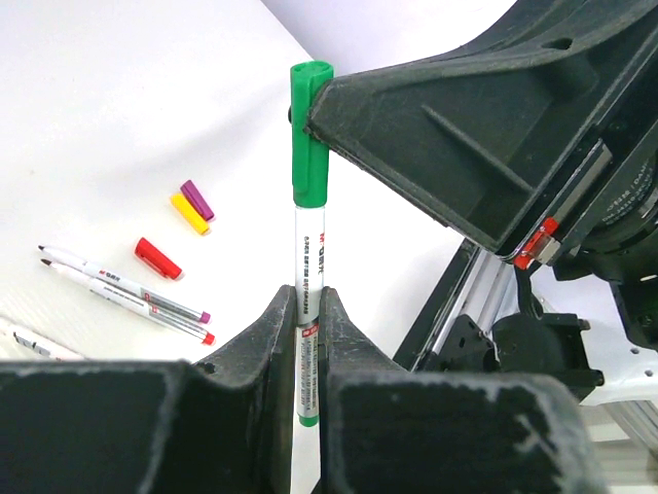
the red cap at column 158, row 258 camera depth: 0.325 meters
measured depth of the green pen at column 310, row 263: 0.136 meters
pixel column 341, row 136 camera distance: 0.115 meters
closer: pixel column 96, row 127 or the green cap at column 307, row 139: The green cap at column 307, row 139
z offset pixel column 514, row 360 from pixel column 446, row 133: 0.219 meters
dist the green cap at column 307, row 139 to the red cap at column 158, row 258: 0.248 meters
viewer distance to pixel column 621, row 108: 0.135 meters
